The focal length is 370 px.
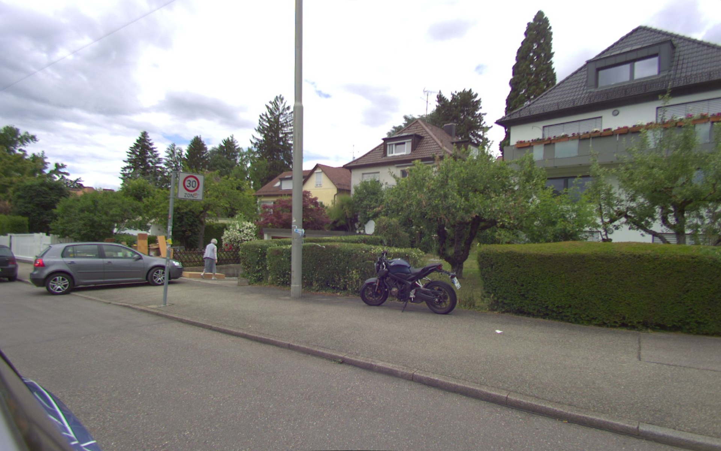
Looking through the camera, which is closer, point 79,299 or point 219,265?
point 79,299

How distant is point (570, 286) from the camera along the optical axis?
241 inches

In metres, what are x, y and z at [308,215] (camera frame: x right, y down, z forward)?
(-2.62, -0.48, 21.18)

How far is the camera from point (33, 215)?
33.4m

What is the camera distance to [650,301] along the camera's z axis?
17.9 feet

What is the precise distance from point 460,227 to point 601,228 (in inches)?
141

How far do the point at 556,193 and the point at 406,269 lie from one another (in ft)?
13.6

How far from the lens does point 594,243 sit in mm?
6079

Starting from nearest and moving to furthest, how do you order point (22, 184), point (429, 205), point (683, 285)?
point (683, 285), point (429, 205), point (22, 184)

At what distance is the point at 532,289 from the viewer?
6501 mm

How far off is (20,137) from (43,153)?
3.03m

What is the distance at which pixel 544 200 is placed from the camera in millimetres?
9052

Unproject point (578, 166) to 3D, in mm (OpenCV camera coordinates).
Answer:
(11029, -2761, 18492)

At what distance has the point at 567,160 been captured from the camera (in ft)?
59.0

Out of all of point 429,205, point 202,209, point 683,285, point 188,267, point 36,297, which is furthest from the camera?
point 202,209

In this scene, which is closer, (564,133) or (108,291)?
(108,291)

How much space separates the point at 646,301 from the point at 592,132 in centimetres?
1429

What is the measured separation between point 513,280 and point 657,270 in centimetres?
204

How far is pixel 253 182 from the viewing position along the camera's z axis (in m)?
65.8

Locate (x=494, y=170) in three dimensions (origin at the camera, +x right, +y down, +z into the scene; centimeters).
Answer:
(381, -143, 1021)

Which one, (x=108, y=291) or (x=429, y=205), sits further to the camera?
(x=108, y=291)

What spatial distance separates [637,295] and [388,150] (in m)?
27.9

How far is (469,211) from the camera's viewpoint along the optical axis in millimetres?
8861
